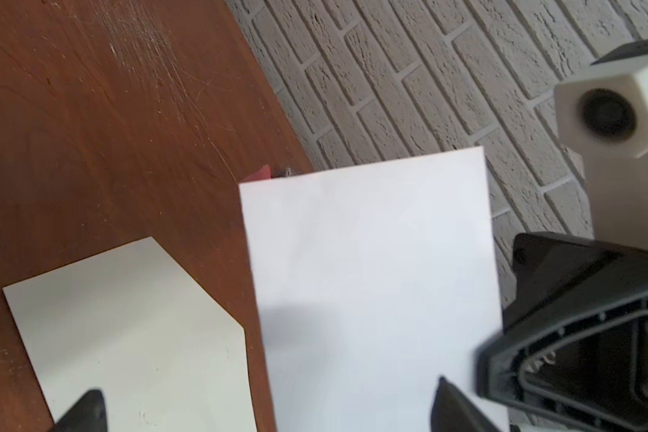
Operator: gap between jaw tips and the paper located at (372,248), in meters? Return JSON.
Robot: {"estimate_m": 0.055}
